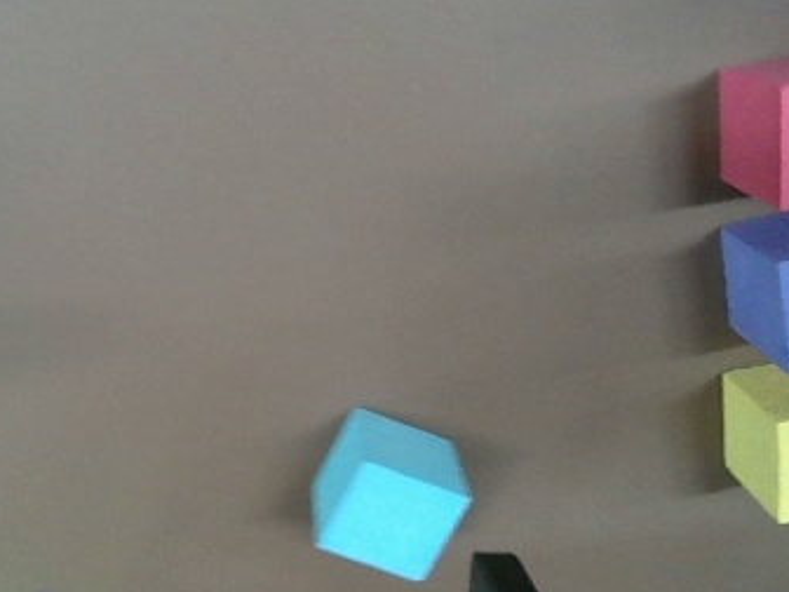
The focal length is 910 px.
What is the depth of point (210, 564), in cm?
56.1
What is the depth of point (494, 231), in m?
0.488
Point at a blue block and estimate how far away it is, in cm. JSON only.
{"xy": [390, 499], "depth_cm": 47.5}
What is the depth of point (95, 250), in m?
0.492
